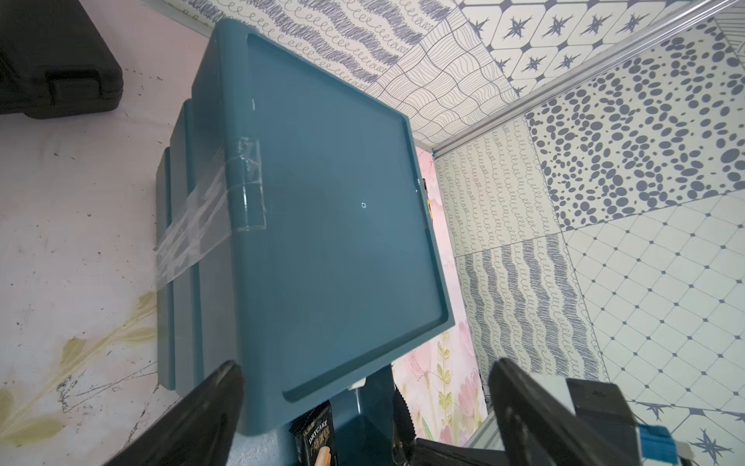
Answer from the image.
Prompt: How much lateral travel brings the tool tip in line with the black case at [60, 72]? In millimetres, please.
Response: 254 millimetres to the left

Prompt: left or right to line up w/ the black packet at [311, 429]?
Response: left

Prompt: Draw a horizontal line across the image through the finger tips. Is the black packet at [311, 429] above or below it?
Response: below

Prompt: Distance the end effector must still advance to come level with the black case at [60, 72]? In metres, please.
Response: 0.185 metres

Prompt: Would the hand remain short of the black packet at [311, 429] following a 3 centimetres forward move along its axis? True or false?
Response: true

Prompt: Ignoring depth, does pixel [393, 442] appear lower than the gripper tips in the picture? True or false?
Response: true

